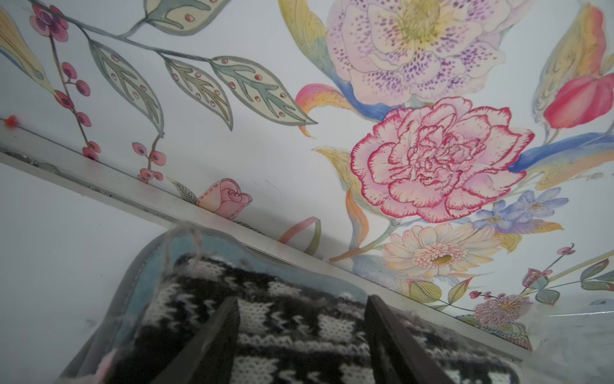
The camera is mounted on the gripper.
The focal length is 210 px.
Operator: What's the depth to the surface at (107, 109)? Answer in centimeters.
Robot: ~19.3 centimetres
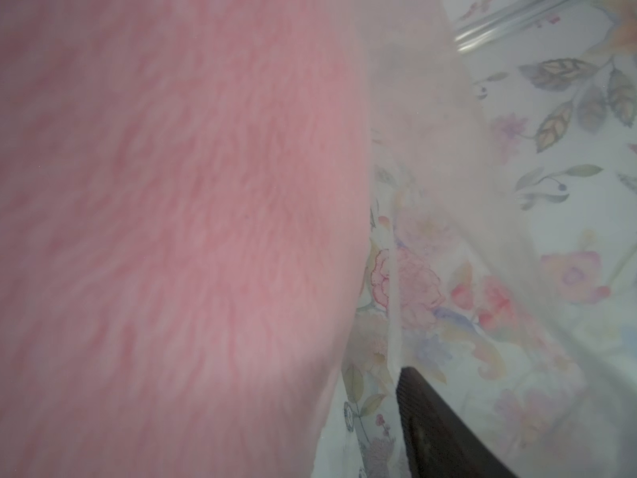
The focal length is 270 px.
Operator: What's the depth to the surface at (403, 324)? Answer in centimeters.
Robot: ~53.7 centimetres
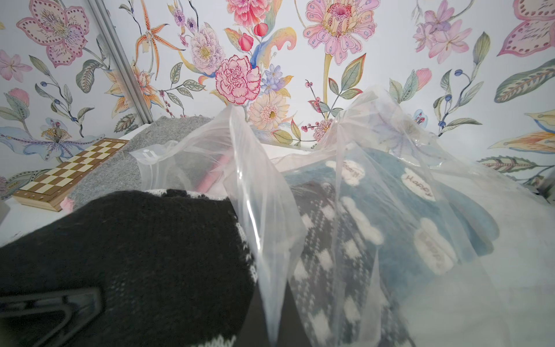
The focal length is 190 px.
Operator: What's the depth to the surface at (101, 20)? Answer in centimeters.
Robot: ~61.3 centimetres
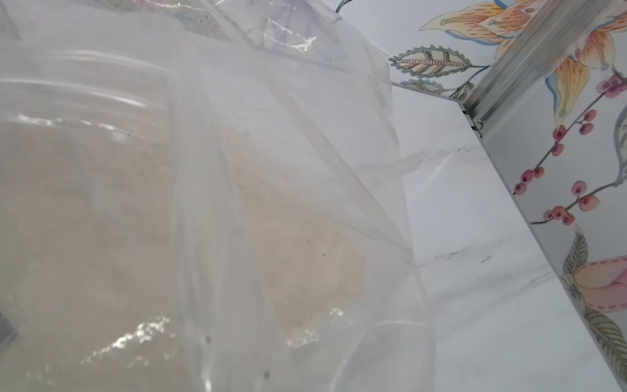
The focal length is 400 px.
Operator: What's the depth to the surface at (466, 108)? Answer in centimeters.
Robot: ~61.9 centimetres
